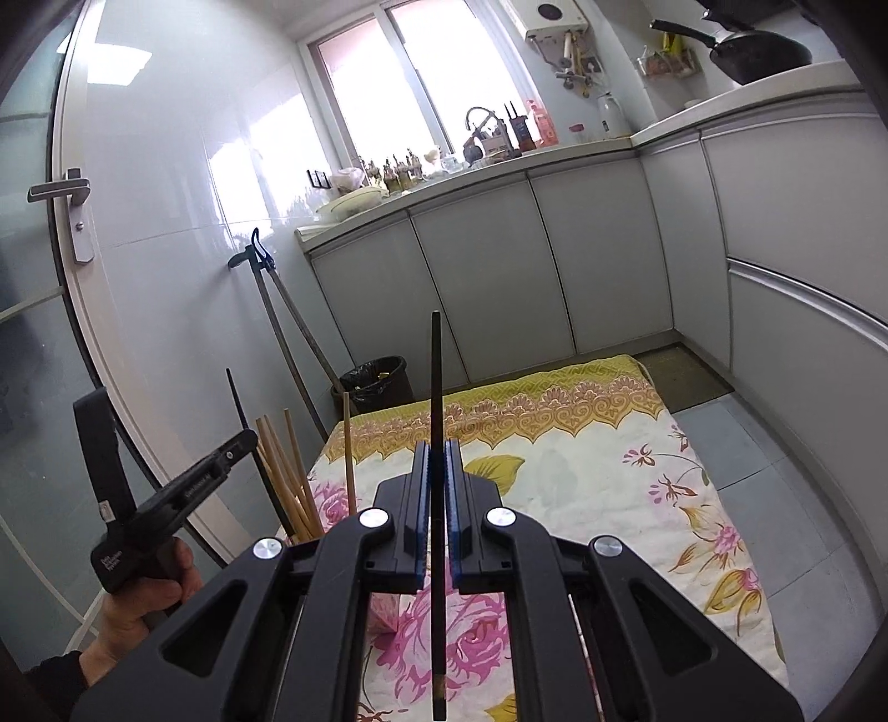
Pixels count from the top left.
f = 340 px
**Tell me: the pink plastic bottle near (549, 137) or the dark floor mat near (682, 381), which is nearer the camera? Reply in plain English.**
The dark floor mat, by the look of it.

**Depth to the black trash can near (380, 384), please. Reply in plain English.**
The depth is 96.0 centimetres.

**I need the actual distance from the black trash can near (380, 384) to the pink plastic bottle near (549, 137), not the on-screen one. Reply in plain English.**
134.8 centimetres

